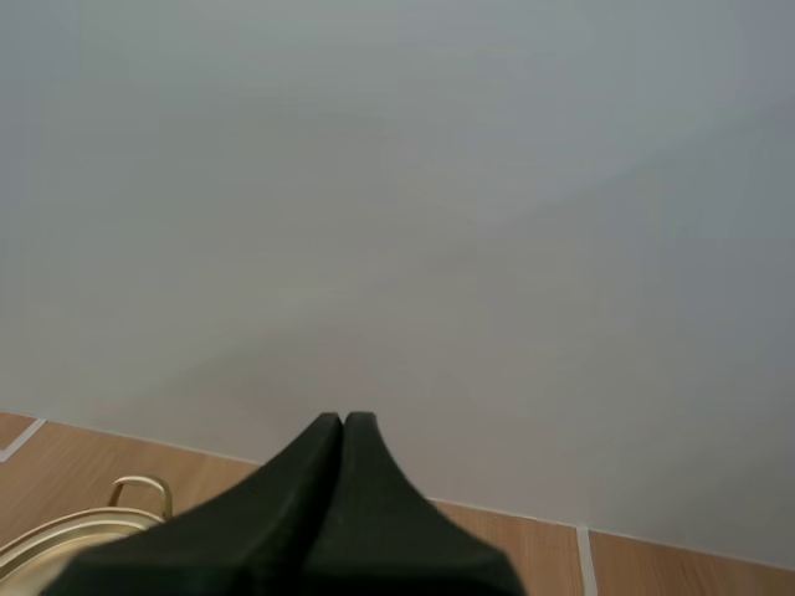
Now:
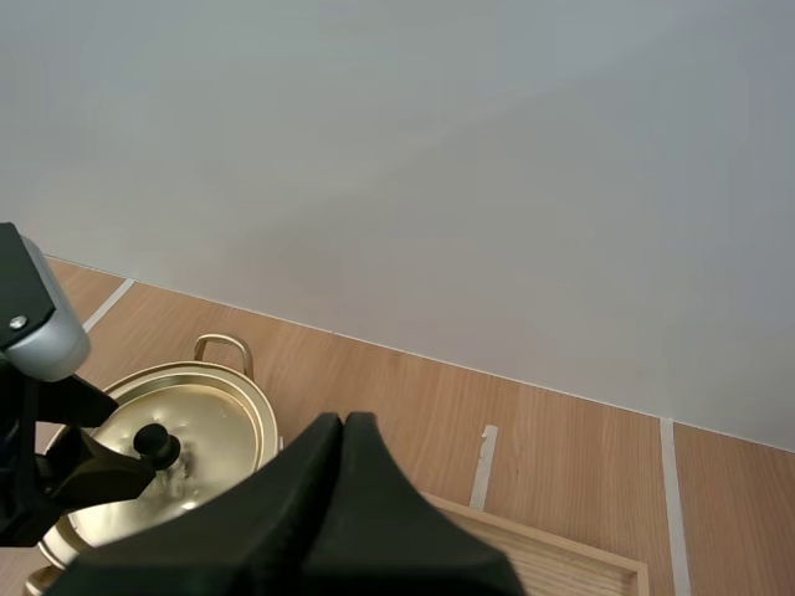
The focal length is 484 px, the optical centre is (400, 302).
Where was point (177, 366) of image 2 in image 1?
[86, 515]
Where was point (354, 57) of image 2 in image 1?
[272, 224]
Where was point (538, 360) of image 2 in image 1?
[458, 479]
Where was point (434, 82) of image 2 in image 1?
[341, 243]
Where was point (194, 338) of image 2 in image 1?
[108, 482]
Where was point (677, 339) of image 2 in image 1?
[575, 451]
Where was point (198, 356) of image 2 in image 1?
[111, 502]
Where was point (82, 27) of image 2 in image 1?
[21, 194]
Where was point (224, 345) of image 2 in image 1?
[141, 488]
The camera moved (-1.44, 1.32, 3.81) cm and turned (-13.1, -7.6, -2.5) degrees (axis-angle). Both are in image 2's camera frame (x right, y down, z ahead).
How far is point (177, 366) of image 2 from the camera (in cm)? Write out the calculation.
In image 1: (86, 515)
Lens distortion: small
Corrected for the turn = (86, 515) rotated by (13.1, 7.6, 2.5) degrees = (181, 373)
Shift in y = 373 − 366 = 7 px, too small to triangulate
Estimated depth ≈ 41.0 cm
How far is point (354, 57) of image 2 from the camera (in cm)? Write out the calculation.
In image 1: (272, 224)
Lens distortion: small
Corrected for the turn = (272, 224) rotated by (13.1, 7.6, 2.5) degrees = (339, 103)
Shift in y = 103 − 57 = 46 px
Pixels from centre = 103 − 302 = -199 px
Depth = (focal length × move down − pixels from centre × move ahead) ÷ shift = (484 × 1.32 − (-199) × 3.81) ÷ 46 = (638.88 − (-758.19)) ÷ 46 = 1397.07 ÷ 46 = 30.4 cm
